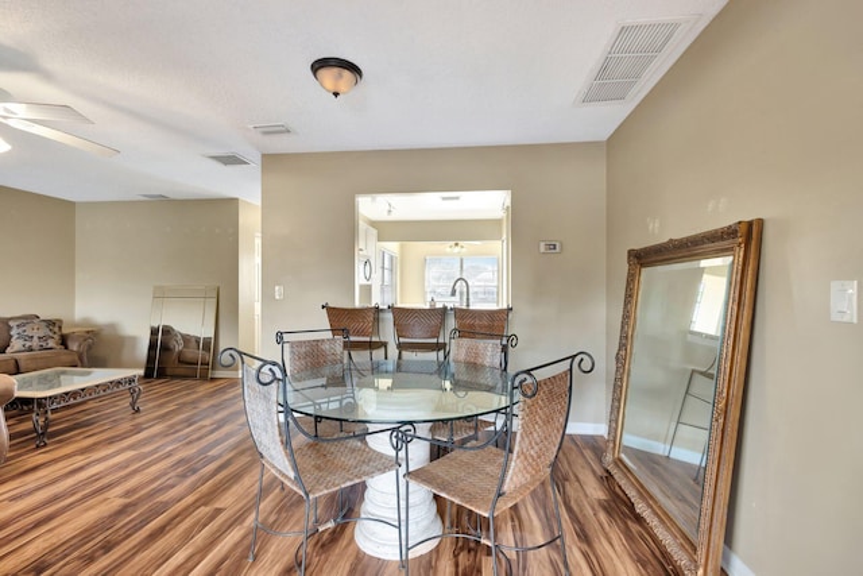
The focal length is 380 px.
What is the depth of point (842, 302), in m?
1.111
